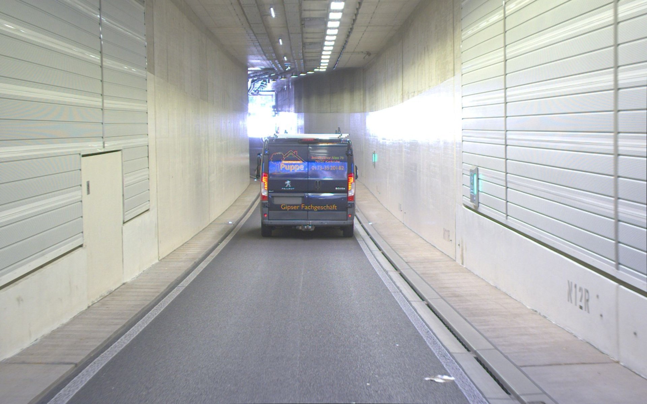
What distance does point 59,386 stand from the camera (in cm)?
831

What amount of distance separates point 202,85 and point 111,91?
11.3 m

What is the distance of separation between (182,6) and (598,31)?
42.3 feet

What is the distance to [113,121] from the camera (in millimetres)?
13958

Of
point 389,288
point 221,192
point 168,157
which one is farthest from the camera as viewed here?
point 221,192

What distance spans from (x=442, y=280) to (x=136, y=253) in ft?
14.4

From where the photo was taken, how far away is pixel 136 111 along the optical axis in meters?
15.7

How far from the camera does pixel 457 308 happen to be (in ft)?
43.9

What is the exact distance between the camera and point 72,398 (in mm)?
8078

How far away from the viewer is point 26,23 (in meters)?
9.79

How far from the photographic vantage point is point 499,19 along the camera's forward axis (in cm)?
1505

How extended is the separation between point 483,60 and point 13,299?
9.02 m

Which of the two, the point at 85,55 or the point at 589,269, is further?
the point at 85,55

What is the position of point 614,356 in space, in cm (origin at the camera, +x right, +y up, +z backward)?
(240, -129, -946)

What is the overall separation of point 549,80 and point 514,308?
2.77m

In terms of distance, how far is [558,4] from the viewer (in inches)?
445

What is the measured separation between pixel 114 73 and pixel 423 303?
468 centimetres

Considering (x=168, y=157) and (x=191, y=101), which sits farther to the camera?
(x=191, y=101)

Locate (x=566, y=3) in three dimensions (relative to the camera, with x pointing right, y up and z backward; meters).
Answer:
(2.32, 1.84, -10.95)

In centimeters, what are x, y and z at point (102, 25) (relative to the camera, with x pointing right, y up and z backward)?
(-253, 198, -1334)

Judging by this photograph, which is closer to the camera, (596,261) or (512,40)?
(596,261)

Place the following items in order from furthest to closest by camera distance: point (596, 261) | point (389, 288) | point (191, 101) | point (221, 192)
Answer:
point (221, 192)
point (191, 101)
point (389, 288)
point (596, 261)

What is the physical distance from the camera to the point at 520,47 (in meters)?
13.4
